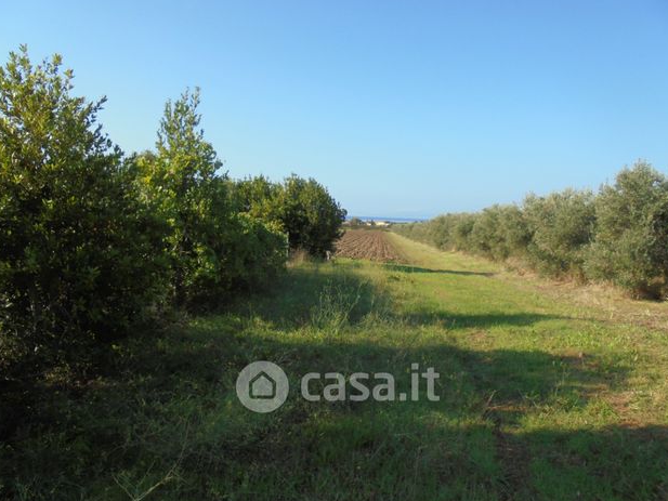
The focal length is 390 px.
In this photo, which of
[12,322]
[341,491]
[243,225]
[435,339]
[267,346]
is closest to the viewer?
[341,491]

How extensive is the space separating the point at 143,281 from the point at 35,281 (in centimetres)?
88

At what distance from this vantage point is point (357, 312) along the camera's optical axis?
8.32 m

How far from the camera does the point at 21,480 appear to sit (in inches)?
103

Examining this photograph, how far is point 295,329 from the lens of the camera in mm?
6413

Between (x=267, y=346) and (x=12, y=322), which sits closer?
(x=12, y=322)

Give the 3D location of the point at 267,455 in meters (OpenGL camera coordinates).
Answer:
(-0.55, -1.70, -3.27)

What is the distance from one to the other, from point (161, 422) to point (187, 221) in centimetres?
420

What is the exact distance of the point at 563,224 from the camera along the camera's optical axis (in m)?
17.1

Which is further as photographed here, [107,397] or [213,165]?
[213,165]

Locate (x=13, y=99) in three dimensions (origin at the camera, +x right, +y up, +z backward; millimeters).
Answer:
(-3024, 1429, -3753)

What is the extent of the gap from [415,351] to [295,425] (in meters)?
2.81

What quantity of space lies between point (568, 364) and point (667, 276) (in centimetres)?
1001

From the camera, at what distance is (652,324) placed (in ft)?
29.7

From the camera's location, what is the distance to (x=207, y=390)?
416cm

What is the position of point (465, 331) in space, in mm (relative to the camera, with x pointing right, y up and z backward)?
(2554, -1585, -7638)

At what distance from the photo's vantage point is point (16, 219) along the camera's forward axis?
3.46m

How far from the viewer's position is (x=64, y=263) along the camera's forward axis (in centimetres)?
358

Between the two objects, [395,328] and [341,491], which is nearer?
[341,491]

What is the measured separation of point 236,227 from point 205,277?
137 centimetres

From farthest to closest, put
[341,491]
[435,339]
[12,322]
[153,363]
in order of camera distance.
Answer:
1. [435,339]
2. [153,363]
3. [12,322]
4. [341,491]

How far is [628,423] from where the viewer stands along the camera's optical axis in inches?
161

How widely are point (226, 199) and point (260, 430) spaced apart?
5124 millimetres
